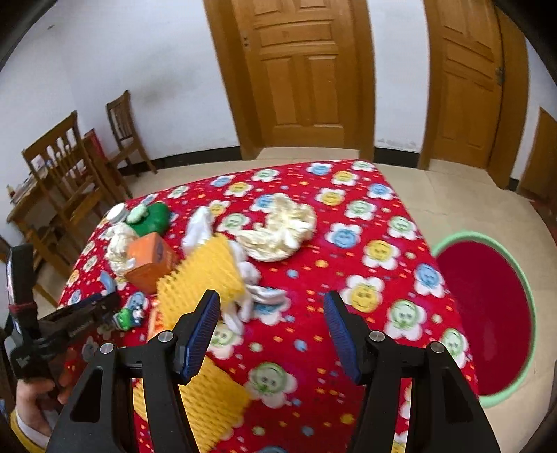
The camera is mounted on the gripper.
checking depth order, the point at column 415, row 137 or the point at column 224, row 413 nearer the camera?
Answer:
the point at column 224, row 413
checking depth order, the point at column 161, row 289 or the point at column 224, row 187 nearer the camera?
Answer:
the point at column 161, row 289
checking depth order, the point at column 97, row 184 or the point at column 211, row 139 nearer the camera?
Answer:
the point at column 97, row 184
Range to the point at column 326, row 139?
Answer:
1.495 m
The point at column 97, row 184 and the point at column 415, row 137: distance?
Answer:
2.068 m
